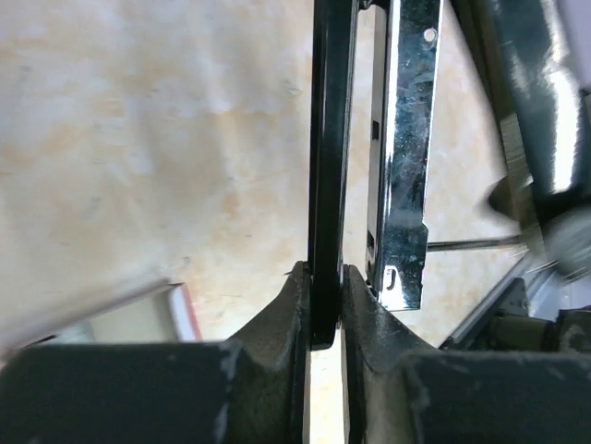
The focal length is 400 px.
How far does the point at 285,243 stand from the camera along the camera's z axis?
0.264 m

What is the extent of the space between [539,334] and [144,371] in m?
0.479

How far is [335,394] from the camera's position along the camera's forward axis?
29.9 cm

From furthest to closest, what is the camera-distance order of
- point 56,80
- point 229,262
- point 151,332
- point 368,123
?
point 368,123
point 229,262
point 151,332
point 56,80

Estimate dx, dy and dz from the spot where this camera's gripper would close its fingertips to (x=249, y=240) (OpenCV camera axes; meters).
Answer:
(-0.040, -0.008, 0.098)

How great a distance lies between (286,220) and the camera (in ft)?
0.868

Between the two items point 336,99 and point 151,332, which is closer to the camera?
point 336,99

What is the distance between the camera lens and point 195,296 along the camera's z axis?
22.5 centimetres

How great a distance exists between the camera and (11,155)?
171mm

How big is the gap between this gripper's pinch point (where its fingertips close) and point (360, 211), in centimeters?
16.8

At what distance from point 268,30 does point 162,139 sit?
0.332 feet

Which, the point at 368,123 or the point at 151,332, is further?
the point at 368,123

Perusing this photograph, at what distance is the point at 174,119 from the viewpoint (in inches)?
8.43

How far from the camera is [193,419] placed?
0.031m

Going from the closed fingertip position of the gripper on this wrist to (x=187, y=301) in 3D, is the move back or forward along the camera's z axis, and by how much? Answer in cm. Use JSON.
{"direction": "forward", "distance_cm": 7.0}

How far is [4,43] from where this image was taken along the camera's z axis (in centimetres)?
16.9

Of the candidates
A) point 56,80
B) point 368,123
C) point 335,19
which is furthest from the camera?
point 368,123

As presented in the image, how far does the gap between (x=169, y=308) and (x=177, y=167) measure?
0.242ft

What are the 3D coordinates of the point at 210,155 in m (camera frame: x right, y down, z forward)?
(-0.047, -0.037, 0.228)

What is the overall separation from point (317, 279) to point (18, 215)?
133mm

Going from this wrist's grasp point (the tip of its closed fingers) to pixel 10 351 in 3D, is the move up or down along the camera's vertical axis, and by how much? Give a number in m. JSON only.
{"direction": "down", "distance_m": 0.034}

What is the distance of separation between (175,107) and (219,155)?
3.4 cm

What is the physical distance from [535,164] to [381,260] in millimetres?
55

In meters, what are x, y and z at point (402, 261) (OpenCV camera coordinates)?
(0.035, 0.013, 0.129)

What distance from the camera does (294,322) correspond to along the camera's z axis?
3.58 inches

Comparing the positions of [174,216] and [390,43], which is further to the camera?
[174,216]

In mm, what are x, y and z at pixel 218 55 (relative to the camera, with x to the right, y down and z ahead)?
(-43, -95, 229)
